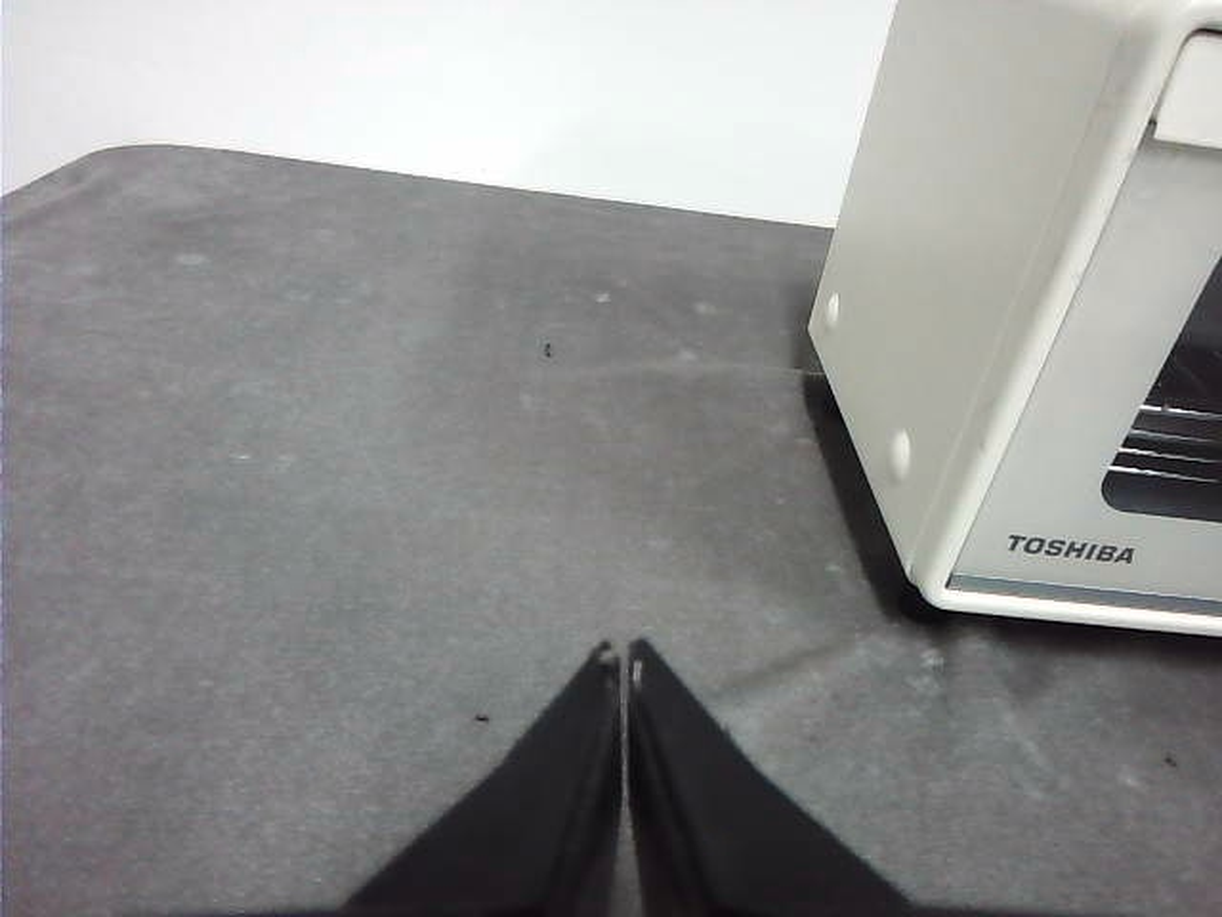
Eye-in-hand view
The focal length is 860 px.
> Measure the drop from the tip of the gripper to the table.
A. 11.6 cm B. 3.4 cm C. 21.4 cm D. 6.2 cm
A
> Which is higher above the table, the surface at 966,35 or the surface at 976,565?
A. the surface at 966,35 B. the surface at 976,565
A
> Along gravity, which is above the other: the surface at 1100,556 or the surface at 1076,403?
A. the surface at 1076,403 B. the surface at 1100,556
A
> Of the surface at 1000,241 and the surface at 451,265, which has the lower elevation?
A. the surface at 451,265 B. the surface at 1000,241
A
